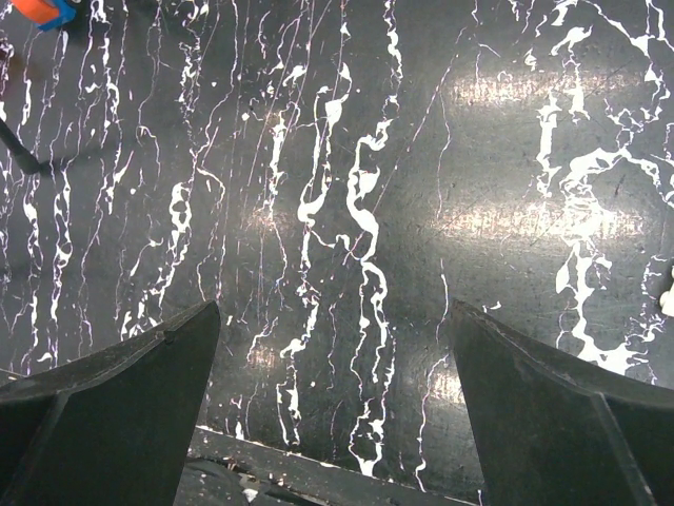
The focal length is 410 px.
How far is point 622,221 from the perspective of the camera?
22.8cm

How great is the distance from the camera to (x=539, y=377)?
8.4cm

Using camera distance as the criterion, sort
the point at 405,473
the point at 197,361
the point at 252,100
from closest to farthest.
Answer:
1. the point at 197,361
2. the point at 405,473
3. the point at 252,100

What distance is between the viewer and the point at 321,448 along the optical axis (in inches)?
11.46

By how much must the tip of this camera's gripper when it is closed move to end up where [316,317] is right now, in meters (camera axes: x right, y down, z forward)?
(-0.014, 0.024, 0.151)

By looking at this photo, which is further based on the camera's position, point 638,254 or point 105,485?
point 638,254

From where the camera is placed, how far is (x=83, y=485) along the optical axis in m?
0.072

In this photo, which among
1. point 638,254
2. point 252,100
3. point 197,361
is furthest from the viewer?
point 252,100

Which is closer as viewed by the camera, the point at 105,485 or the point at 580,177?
the point at 105,485

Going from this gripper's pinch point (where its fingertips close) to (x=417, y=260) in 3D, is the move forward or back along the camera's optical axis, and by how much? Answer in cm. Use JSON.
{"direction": "forward", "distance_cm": 12.4}

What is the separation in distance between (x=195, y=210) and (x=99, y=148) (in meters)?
0.147

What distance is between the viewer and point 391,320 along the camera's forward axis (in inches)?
10.91

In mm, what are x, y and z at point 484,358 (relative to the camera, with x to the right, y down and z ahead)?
(41, 28, 115)

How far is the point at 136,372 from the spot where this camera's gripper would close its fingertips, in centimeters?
7.4

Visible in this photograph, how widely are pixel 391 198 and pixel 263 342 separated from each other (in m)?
0.144

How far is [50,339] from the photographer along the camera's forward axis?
419 mm

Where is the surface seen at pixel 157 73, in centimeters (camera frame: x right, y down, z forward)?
(-16.9, -17.2, 38.4)

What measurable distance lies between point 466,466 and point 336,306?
0.427 ft

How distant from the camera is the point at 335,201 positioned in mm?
300

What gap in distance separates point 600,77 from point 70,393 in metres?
0.289

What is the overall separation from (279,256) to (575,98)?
22.0 centimetres

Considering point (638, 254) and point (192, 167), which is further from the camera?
point (192, 167)

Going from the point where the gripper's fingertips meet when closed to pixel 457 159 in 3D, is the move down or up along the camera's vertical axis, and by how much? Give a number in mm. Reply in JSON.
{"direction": "up", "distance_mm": 83}

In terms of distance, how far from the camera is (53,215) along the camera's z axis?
0.431m

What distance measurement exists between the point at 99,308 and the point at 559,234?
394 millimetres

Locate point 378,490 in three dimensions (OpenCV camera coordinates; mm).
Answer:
(28, 157, 276)

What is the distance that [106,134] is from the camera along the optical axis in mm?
406
